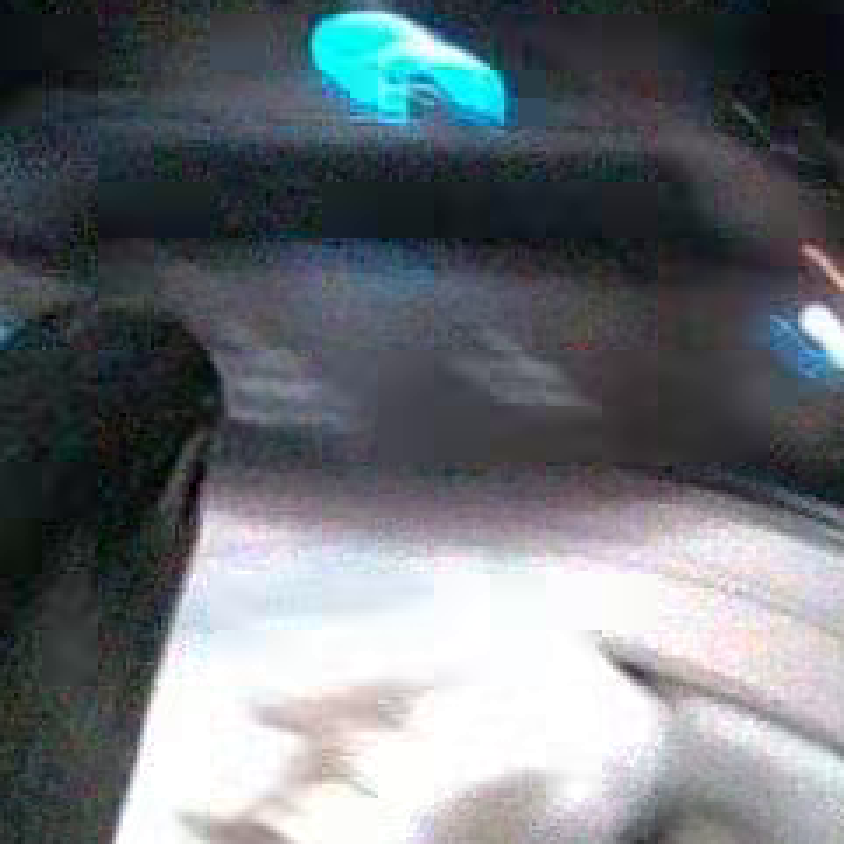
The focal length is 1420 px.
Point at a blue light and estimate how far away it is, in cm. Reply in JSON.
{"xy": [386, 64], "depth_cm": 45.3}
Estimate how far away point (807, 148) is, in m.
0.452
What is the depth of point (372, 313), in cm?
47.2
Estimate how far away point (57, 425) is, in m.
0.079
